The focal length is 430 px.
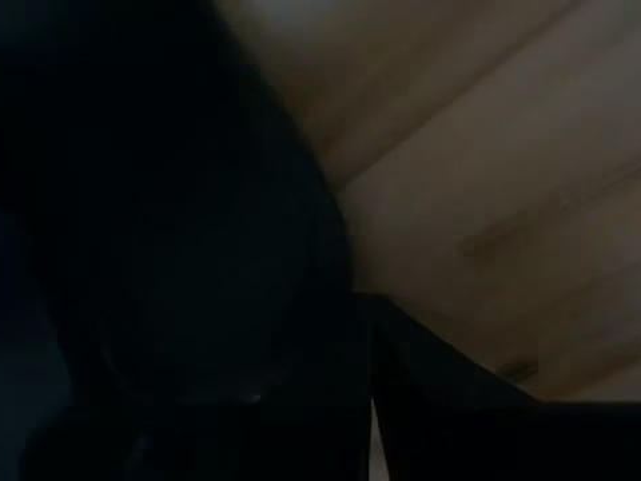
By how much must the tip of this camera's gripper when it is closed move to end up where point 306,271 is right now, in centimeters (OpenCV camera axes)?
(-1.6, -1.2, 0.5)

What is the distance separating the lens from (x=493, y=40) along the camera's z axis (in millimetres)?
92

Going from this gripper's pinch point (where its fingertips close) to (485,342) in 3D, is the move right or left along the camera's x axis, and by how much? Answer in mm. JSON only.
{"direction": "right", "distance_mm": 24}

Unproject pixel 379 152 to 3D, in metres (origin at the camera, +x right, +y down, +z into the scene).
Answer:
(0.015, -0.022, 0.107)

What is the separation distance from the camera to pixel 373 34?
0.354ft

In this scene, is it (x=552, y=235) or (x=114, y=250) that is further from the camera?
(x=114, y=250)

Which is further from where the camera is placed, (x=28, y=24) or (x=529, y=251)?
(x=28, y=24)

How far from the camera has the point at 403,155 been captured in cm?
10.4

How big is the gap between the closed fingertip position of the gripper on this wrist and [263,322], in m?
0.03

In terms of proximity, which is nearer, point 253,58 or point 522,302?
point 522,302

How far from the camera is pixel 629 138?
0.265 feet

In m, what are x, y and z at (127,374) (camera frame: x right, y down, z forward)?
(-0.061, 0.042, 0.136)

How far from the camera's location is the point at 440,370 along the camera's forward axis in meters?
0.07

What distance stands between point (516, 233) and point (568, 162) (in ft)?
0.06

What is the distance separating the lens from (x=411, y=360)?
7.1cm

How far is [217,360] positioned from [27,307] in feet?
0.25

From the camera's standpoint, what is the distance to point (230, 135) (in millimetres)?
123

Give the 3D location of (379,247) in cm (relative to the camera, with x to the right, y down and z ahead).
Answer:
(1.5, 0.2, 10.7)

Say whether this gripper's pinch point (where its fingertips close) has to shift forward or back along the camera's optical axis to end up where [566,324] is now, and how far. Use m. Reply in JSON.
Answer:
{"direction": "back", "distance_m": 0.025}

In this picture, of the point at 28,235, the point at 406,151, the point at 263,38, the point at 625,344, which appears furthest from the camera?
the point at 28,235

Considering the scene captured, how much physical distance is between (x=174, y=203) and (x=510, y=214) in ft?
0.30

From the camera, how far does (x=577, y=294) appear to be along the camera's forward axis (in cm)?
8.4

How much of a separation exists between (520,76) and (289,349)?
0.09m

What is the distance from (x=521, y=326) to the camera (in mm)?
89

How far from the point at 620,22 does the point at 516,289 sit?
0.181ft

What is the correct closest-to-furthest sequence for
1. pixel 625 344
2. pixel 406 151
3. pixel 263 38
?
pixel 625 344
pixel 406 151
pixel 263 38

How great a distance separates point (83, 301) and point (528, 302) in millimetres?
131
